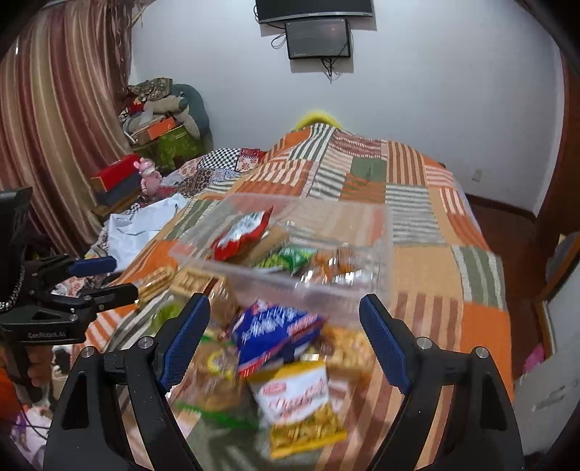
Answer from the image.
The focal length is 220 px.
sensor-to-spot at x=305, y=213 distance ... 12.8 inches.
sensor-to-spot at x=295, y=335 distance ... 6.8 inches.
sensor-to-spot at x=255, y=253 distance ... 11.5 inches.
sensor-to-spot at x=246, y=139 distance ... 63.7 inches.
sensor-to-spot at x=322, y=292 distance ... 7.4 inches.
sensor-to-spot at x=467, y=177 distance ... 48.3 inches.
the spot at x=295, y=335 to the spot at x=255, y=253 dist ... 5.6 inches.
